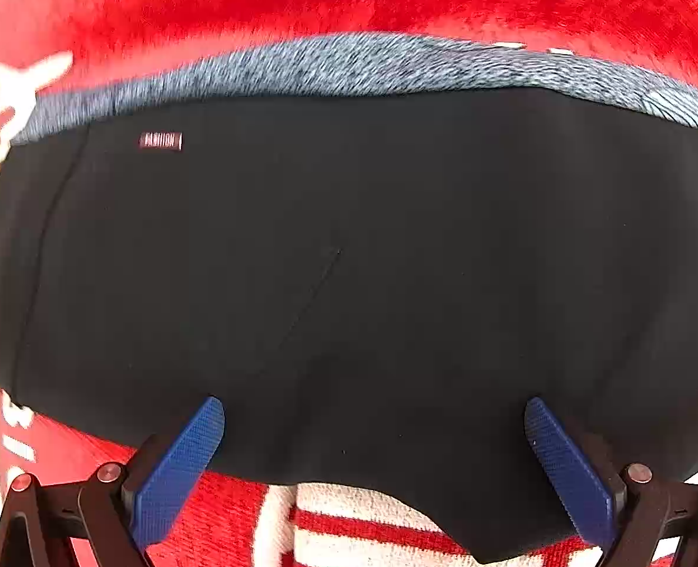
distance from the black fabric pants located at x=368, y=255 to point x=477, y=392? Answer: 7.1 cm
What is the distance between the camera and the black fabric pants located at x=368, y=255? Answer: 14.9 cm or so.
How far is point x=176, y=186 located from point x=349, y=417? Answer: Approximately 13.8 cm.
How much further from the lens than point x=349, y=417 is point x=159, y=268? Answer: Looks like 2.5 cm.
